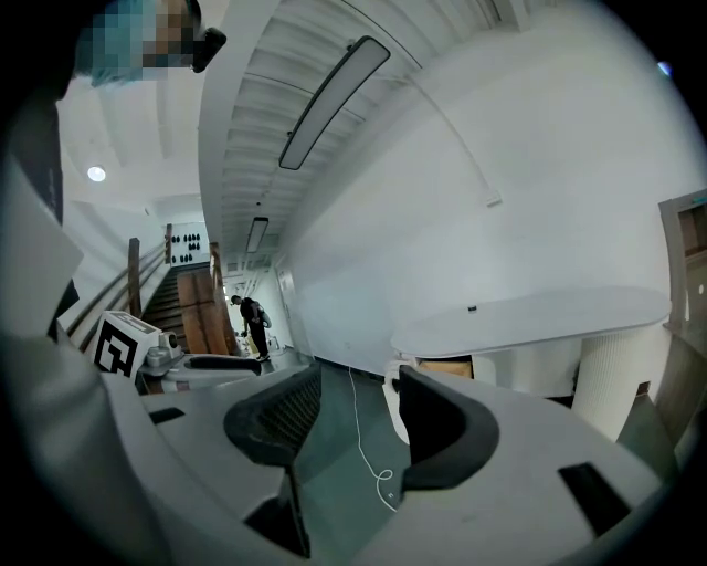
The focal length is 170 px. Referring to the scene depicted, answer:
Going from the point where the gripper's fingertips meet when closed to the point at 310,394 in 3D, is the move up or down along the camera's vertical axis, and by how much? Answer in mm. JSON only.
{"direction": "down", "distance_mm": 18}

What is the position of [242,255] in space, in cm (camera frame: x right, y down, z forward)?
(-267.8, -62.4, 348.0)

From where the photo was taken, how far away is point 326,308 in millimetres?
2260

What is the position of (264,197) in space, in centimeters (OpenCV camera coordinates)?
(-128.7, -120.1, 203.6)

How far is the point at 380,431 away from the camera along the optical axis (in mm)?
969

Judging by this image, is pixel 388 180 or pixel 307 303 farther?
pixel 307 303

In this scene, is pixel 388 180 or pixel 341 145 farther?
pixel 341 145

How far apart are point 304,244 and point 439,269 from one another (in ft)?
6.659

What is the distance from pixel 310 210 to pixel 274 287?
265.1 cm

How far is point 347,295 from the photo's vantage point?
186.2 cm

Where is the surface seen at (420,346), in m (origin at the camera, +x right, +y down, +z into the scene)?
(0.259, 0.258, 0.620)

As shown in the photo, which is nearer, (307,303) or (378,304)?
(378,304)

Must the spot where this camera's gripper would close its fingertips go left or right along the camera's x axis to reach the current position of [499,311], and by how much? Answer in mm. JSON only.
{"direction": "right", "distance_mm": 708}

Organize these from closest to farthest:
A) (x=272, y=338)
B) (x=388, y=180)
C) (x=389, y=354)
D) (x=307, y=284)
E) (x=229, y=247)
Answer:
(x=388, y=180) < (x=389, y=354) < (x=307, y=284) < (x=229, y=247) < (x=272, y=338)

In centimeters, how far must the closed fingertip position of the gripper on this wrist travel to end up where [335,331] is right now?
218.2

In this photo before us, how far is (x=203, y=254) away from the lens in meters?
4.045

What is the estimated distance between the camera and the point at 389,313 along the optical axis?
1.447 metres

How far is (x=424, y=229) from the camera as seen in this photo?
108.9 cm

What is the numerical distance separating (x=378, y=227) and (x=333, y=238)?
2.259 feet

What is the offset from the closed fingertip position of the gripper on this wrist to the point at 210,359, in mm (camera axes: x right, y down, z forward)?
(-191, 53, 66)

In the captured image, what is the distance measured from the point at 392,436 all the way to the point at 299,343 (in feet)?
9.490

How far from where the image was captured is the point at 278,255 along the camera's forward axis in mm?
3489

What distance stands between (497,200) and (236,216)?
3082mm

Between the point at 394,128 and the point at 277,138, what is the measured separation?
1.110m

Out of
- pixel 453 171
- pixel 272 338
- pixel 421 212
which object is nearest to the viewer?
pixel 453 171

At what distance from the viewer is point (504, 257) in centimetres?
74.0

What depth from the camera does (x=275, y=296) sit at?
4.117 m
